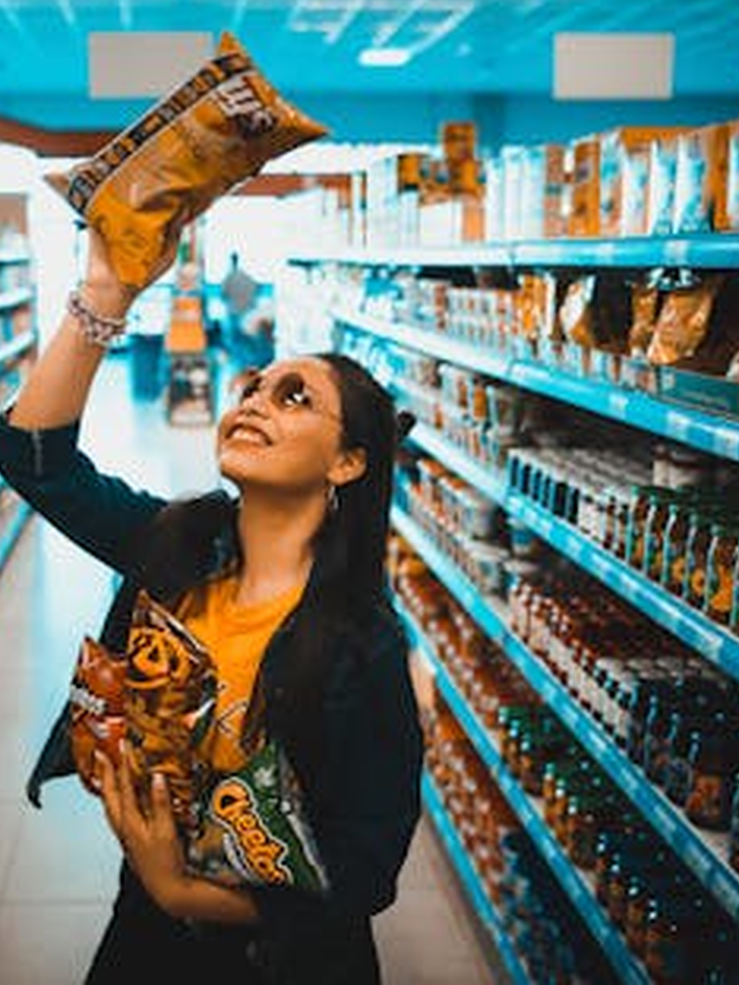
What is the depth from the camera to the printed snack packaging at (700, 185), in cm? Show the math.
Edge pixels: (703, 126), (698, 232)
Physical size across the line of sight ≈ 19.2 cm
Size in pixels = √((703 − 698)² + (232 − 126)²) = 106 px
Focal length ≈ 980 px
Distance = focal length × physical size / size in pixels = 980 × 19.2 / 106 = 177.5 cm
